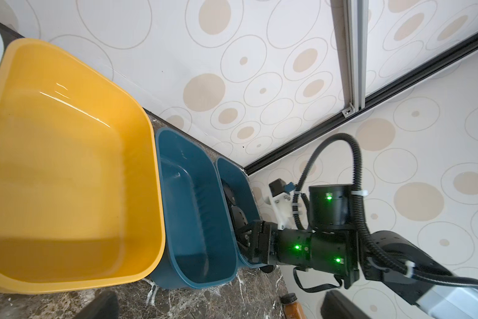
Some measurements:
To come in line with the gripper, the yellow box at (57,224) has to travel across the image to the right.
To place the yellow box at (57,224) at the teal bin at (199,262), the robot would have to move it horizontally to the right in the image.
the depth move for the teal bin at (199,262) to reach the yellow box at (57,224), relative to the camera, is closer
